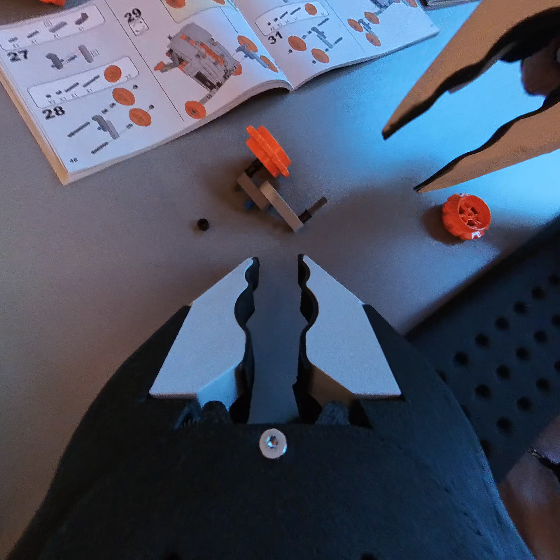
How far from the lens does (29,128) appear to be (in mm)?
155

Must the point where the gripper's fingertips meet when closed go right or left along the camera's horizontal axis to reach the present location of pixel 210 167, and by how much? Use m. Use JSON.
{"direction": "left", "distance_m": 0.050}

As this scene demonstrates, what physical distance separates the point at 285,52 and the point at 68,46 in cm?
16.0

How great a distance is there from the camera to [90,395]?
0.435 ft

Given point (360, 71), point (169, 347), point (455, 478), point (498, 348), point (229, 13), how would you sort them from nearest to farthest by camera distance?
1. point (455, 478)
2. point (169, 347)
3. point (498, 348)
4. point (229, 13)
5. point (360, 71)

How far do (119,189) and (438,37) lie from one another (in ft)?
1.11

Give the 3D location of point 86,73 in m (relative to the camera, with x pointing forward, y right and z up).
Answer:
(0.166, -0.137, 0.146)

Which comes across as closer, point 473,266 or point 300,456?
point 300,456

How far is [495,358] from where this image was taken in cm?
15.6

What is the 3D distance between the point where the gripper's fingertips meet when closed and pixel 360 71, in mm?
199

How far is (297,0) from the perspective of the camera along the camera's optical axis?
20.7 centimetres

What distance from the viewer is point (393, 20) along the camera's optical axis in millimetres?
230

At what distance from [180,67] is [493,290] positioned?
281 millimetres

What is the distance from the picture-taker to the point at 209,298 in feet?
0.32

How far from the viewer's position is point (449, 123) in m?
0.22

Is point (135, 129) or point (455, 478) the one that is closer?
point (455, 478)

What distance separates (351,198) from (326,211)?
2.5 cm

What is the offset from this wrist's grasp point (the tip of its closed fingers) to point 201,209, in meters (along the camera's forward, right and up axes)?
(0.011, -0.054, 0.035)

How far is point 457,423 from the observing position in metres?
0.06

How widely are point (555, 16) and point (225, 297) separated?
0.19 metres

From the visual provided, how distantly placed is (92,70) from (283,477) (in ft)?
0.86

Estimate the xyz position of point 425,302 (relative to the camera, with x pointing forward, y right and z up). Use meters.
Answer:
(0.179, 0.111, -0.017)

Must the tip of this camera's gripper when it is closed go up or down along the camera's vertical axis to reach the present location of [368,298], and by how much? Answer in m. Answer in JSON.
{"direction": "down", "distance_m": 0.028}

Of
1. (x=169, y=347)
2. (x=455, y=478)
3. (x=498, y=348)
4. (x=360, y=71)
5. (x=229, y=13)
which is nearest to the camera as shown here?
(x=455, y=478)

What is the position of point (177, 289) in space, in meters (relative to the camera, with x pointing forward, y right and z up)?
(0.152, -0.066, -0.006)

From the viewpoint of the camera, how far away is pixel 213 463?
4.7 centimetres
